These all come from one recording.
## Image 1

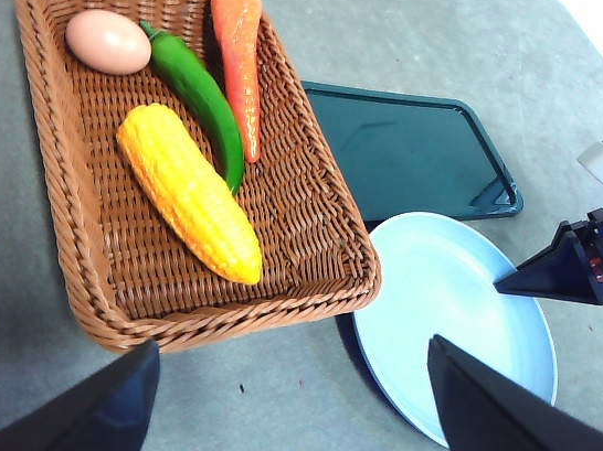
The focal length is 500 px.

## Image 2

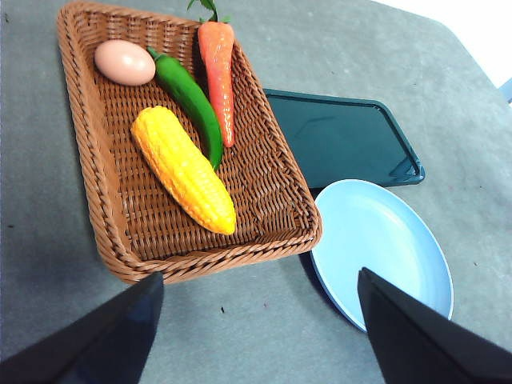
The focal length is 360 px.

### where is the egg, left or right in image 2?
left

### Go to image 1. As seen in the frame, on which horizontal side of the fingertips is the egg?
left

